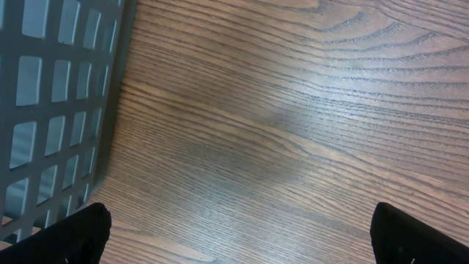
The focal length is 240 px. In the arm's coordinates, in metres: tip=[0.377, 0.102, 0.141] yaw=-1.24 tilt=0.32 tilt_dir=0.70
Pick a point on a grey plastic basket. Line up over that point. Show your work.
Grey plastic basket: at (45, 147)
Spot straight below the gripper: (253, 143)
Gap right in the image ≈ -0.124 m
Gap up in the image ≈ 0.015 m
Image right, in the arm's axes = (cos(yaw), sin(yaw)) = (cos(-1.24), sin(-1.24)) = (0.325, -0.946)
Image up, in the arm's axes = (-sin(yaw), cos(yaw)) = (0.946, 0.325)
Move = gap right × image right + gap up × image up = -0.124 × (0.325, -0.946) + 0.015 × (0.946, 0.325) = (-0.026, 0.122) m
Goal = tip + move = (0.377, 0.102) + (-0.026, 0.122) = (0.351, 0.224) m
Distance to move = √((-0.026)² + 0.122²) = 0.125 m
Lined up to begin with (within 0.02 m)? 0.125 ≥ 0.02, so no
